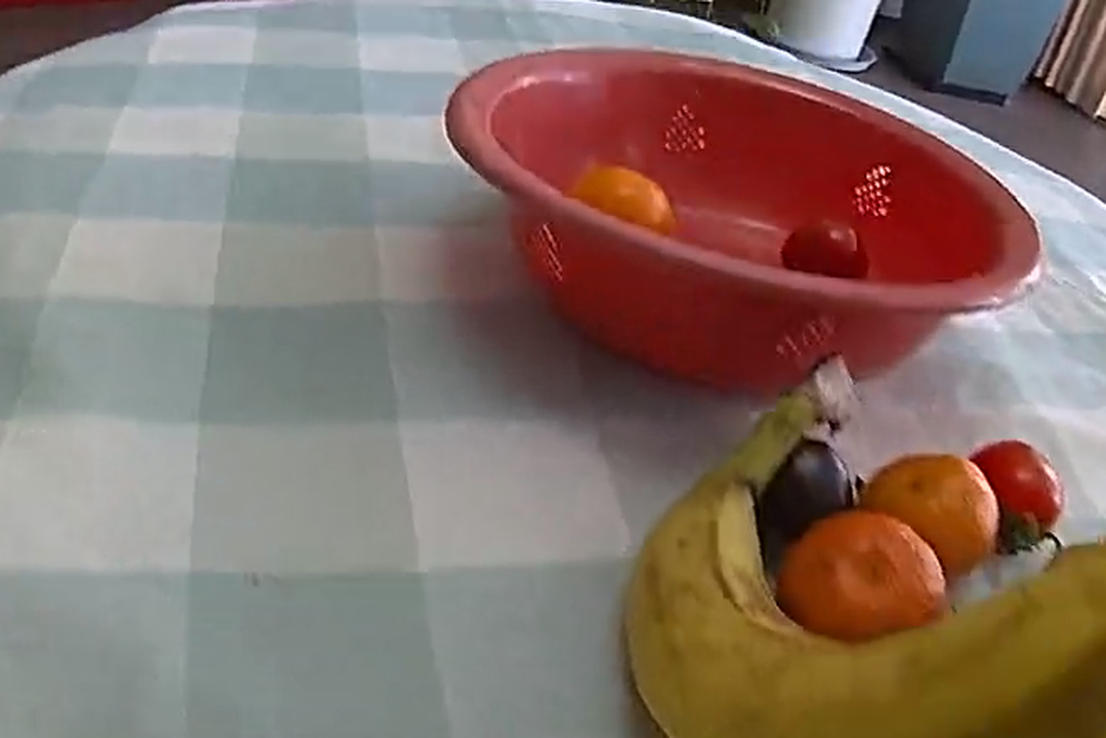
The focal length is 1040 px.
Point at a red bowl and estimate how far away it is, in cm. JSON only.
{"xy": [932, 226], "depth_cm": 36.5}
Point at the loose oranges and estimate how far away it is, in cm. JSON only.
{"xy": [865, 578], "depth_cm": 23.0}
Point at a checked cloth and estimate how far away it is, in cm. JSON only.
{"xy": [29, 494], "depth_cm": 22.0}
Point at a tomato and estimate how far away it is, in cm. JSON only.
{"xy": [824, 246], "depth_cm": 35.0}
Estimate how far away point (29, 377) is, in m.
0.249
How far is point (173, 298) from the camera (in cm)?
28.9
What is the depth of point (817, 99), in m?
0.391
